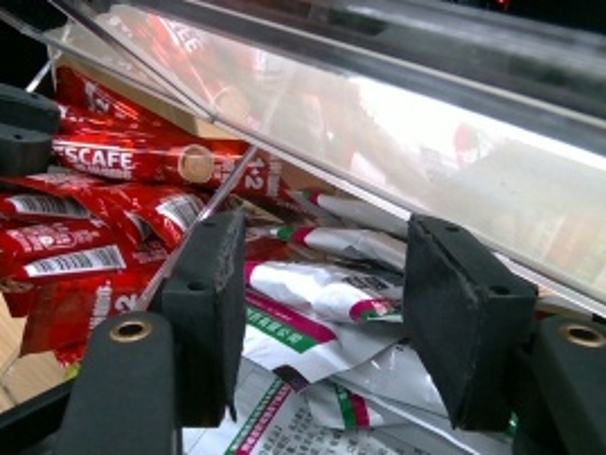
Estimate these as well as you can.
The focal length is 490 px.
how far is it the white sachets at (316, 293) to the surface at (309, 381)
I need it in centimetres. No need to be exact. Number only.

3

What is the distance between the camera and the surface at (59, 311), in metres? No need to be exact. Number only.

0.15

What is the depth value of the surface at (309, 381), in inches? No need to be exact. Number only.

5

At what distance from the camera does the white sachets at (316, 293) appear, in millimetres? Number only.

142

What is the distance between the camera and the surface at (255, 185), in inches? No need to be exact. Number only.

8

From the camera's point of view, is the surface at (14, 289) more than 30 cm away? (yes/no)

no

